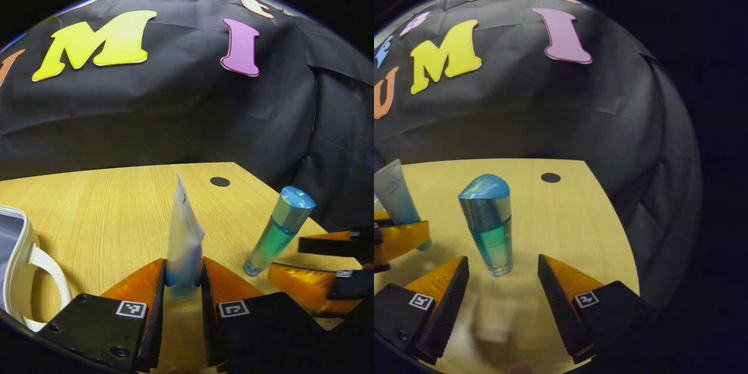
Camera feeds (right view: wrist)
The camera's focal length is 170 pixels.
Tell me which of the point at 504,277 and the wooden table near 565,217 is more distant from the lens.
wooden table near 565,217
Tell me which of the point at 473,135 and the point at 408,246 is more distant from the lens.
point at 473,135
Tell me which of the point at 499,311 and the point at 537,243 is more distant from the lens.
point at 537,243
Tell me which of the point at 598,233 and the point at 477,272 is more distant from the lens.
point at 598,233
How long would a straight line from the wooden table near 565,217 to the point at 504,277 be? Give it in centimeters. Digits only.
18
Compute the norm of the vector from the point at 499,311 to the point at 477,272. Give it in centimeters. Digits only.
8
What is the direct line distance between the point at 408,246 and the point at 537,243? Give it in centimeters. Digits only.
21
